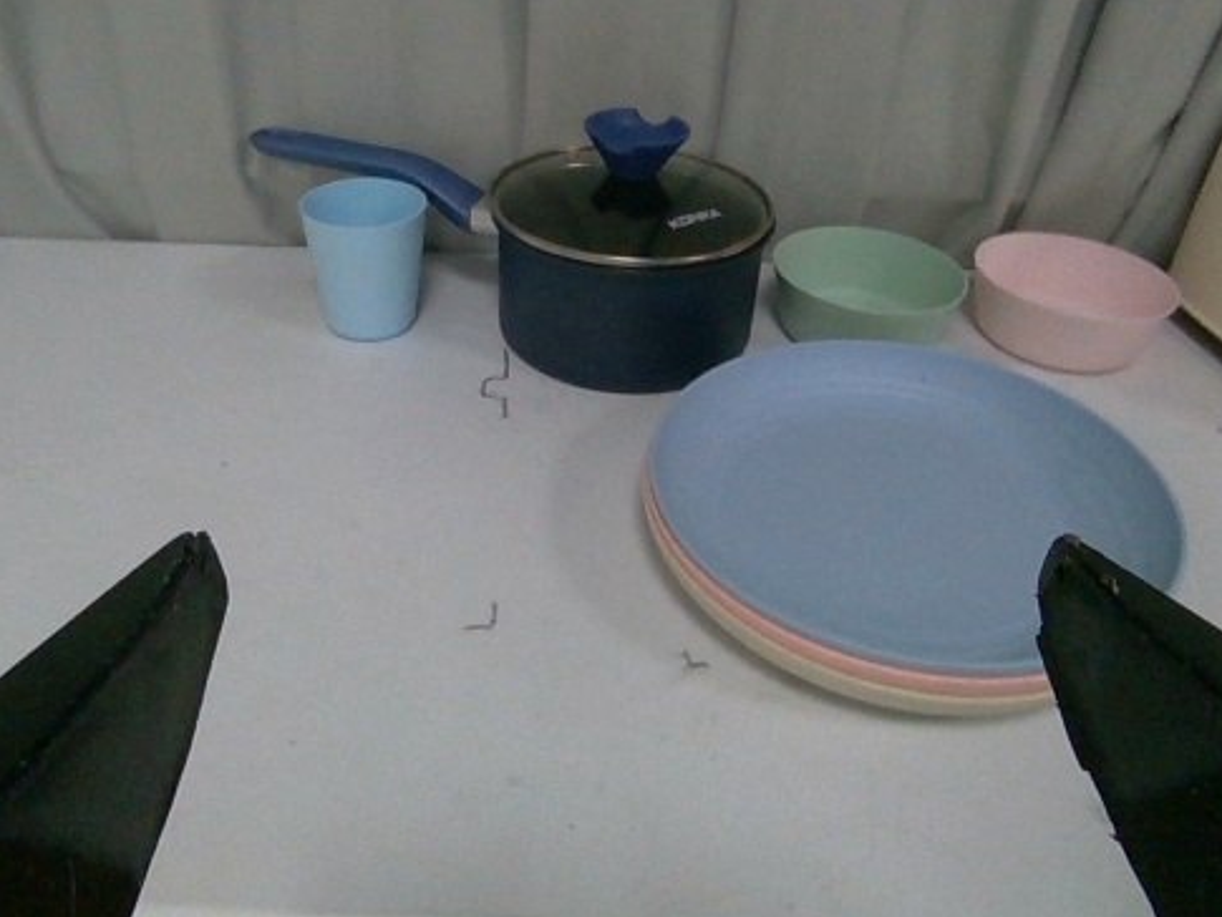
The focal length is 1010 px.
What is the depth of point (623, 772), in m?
0.369
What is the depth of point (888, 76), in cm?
62.8
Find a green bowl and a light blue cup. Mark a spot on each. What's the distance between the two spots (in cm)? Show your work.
Green bowl: pixel (852, 280), depth ≈ 67.9 cm
Light blue cup: pixel (364, 222), depth ≈ 63.6 cm
Offset in the image plane ≈ 32.5 cm
Depth offset = 67.9 - 63.6 = 4.3 cm
Total distance = √(offset in the image plane² + depth offset²) = √(32.5² + 4.3²) = 32.8 cm
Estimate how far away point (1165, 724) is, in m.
0.082
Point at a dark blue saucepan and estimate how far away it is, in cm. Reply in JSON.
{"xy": [628, 240], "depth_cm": 54.7}
